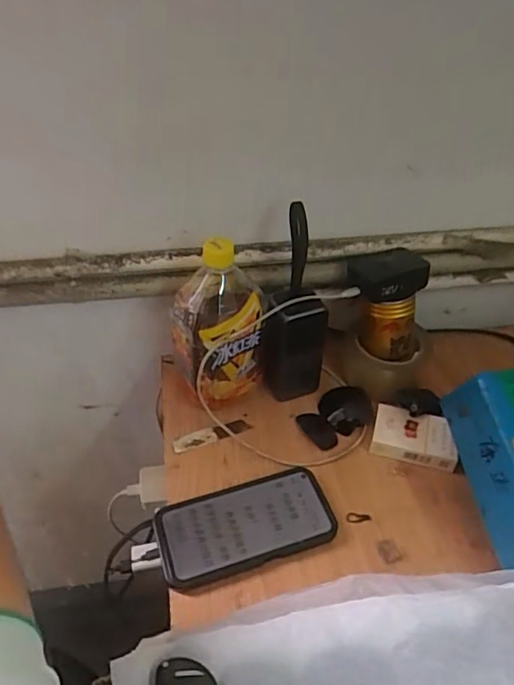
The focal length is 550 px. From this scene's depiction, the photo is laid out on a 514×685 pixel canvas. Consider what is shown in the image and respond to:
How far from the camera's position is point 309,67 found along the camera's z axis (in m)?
0.342

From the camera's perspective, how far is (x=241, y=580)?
0.496m

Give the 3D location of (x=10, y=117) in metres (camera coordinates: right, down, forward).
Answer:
(-0.213, -0.195, 0.476)

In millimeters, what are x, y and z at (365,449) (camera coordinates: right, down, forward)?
(120, 118, 606)

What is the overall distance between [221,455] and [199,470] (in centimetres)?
3.0

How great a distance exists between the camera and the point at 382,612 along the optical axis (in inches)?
13.93

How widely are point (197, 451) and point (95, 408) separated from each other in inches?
9.78

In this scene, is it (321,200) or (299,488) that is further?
(321,200)

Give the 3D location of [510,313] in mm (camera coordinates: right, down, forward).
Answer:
(364, -42, 791)

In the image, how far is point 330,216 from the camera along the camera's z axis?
676 millimetres

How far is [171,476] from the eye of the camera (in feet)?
1.920

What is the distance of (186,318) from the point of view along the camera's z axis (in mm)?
552

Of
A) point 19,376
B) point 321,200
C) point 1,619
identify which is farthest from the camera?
point 19,376

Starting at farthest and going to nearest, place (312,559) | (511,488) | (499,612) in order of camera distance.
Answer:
(312,559)
(511,488)
(499,612)

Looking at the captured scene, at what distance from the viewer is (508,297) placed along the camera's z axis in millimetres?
759

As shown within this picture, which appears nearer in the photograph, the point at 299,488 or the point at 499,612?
the point at 499,612

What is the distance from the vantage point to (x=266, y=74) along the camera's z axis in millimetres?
355

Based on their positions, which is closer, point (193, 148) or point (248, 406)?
point (193, 148)

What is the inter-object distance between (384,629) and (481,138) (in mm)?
498

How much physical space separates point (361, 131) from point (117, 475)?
65.2 centimetres

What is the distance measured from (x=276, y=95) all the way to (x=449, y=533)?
427 mm

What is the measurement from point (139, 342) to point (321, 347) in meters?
0.235

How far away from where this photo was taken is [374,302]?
61.3 cm
